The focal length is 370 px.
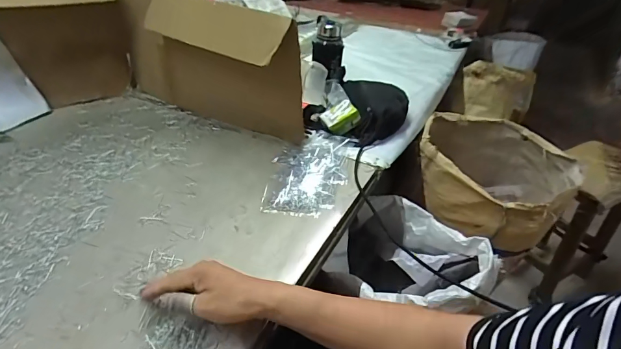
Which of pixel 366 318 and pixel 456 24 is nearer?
pixel 366 318

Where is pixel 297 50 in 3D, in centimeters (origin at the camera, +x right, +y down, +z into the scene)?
(-2.2, -21.2, 63.0)

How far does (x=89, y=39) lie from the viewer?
96.9 centimetres

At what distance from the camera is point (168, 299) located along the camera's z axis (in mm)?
398

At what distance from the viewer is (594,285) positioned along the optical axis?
1522 mm

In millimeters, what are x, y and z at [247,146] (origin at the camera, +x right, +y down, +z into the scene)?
(-131, -58, 776)

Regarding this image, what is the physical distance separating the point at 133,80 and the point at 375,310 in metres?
0.91

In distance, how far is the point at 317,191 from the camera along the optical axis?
2.089ft

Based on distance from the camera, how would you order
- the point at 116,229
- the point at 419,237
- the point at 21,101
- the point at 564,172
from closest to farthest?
1. the point at 116,229
2. the point at 419,237
3. the point at 21,101
4. the point at 564,172

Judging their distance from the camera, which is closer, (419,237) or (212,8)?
(212,8)

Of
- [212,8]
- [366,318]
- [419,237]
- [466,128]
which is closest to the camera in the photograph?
[366,318]

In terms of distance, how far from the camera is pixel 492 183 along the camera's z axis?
43.58 inches

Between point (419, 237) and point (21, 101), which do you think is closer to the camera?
point (419, 237)

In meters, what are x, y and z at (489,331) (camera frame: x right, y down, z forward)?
(0.166, 0.146, 0.344)

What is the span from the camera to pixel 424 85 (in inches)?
47.51

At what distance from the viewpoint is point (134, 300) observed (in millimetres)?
453

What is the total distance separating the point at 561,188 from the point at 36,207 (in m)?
1.09

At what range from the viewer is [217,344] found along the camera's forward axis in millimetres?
413

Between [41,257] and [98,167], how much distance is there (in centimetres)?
22.6

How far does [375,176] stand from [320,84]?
1.154 ft

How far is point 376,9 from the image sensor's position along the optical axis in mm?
2494

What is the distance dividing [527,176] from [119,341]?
106.2cm

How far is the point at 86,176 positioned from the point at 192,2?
375 millimetres
